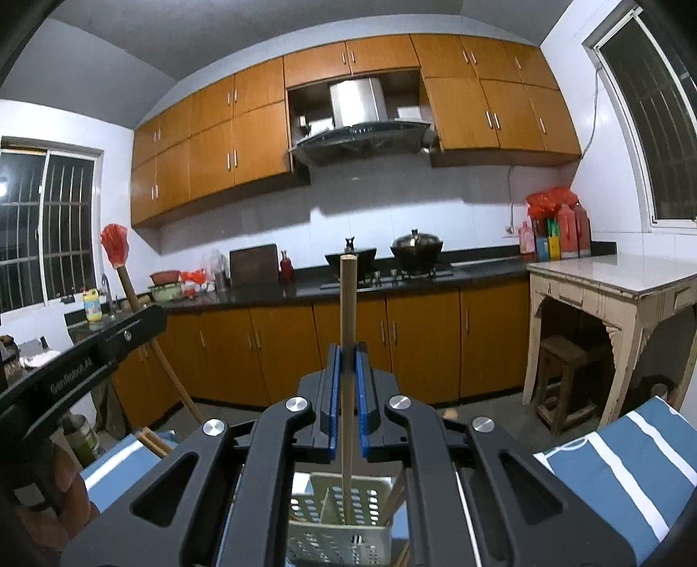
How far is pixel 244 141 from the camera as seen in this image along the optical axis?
153.9cm

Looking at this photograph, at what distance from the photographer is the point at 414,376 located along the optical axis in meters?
1.39

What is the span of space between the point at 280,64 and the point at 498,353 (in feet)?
7.76

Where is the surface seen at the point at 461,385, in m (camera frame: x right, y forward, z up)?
(0.648, 1.359, -0.583)

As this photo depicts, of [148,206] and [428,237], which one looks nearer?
[428,237]

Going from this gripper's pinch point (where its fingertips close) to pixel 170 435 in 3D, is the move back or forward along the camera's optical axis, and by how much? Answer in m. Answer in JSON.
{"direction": "forward", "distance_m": 0.413}

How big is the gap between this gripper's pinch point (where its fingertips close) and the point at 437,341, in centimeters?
132.4

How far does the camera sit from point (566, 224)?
1.28m

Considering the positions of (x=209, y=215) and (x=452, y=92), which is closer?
(x=452, y=92)

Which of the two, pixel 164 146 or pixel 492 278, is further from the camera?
pixel 164 146

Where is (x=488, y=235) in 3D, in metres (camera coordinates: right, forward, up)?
(1.019, 1.741, 0.342)

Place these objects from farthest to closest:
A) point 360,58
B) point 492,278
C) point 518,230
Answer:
point 518,230 → point 360,58 → point 492,278

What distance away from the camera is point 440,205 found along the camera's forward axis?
5.821 ft

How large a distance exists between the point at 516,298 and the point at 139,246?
295.0 centimetres

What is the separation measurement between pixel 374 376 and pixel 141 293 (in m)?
2.64

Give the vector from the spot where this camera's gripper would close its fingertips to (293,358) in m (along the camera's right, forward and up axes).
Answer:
(-0.313, 1.338, -0.391)

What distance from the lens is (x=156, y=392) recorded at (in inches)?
54.40

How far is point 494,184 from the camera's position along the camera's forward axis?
1685 mm

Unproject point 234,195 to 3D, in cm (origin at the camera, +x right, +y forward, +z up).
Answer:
(-83.9, 178.5, 64.6)

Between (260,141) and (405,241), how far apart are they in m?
1.14

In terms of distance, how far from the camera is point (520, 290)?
1.22 m

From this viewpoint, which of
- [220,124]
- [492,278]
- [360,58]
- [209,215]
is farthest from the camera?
[209,215]

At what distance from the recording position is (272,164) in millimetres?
1536

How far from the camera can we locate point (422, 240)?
1.46 meters

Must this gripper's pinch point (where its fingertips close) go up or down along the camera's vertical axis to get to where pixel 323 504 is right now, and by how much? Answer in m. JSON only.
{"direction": "down", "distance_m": 0.188}

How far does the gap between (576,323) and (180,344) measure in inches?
101.31

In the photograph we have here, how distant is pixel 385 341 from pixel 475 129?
1.37m
